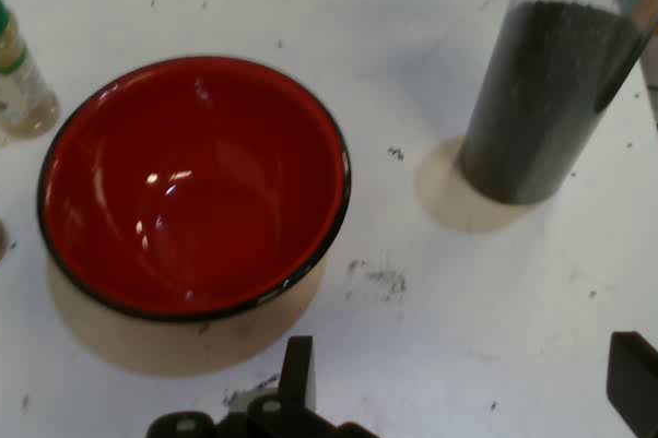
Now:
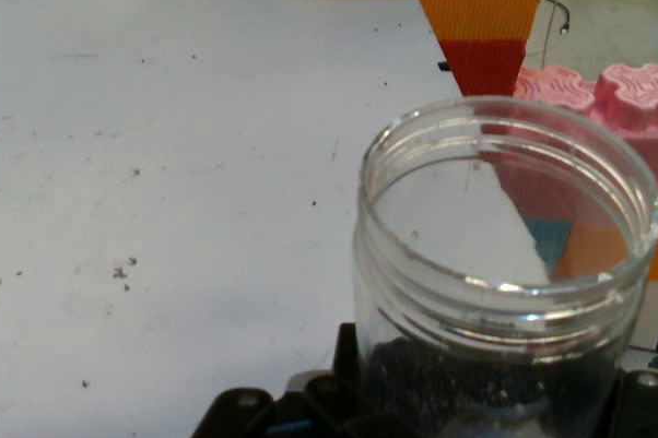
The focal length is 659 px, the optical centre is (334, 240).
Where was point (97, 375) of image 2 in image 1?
[287, 40]
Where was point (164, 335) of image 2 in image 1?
[329, 17]
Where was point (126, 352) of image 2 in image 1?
[304, 26]
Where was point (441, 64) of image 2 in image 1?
out of view
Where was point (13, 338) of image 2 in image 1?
[225, 11]
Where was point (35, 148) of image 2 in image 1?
out of view
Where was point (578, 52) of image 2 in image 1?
out of view
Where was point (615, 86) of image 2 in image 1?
out of view
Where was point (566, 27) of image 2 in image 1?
out of view
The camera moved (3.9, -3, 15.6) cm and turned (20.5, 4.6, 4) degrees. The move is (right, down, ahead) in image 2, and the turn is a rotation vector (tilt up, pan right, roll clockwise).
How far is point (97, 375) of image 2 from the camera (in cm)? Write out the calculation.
In image 1: (287, 40)
Lens distortion: small
With the camera's turn undone = (287, 40) rotated by (-20.5, -4.6, -4) degrees = (231, 286)
Parallax in x = 231 - 97 = 134 px
Pixels from centre = 231 - 334 = -103 px
Depth = (focal length × move right - pixels from centre × move ahead) / parallax = (659 × 3.9 - (-103) × 15.6) / 134 = (2570.1 - (-1606.8)) / 134 = 4176.9 / 134 = 31.2 cm
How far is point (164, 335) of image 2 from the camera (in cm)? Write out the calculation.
In image 1: (329, 17)
Lens distortion: small
With the camera's turn undone = (329, 17) rotated by (-20.5, -4.6, -4) degrees = (270, 263)
Parallax in x = 270 - 164 = 106 px
Pixels from centre = 270 - 334 = -64 px
Depth = (focal length × move right - pixels from centre × move ahead) / parallax = (659 × 3.9 - (-64) × 15.6) / 106 = (2570.1 - (-998.4)) / 106 = 3568.5 / 106 = 33.7 cm
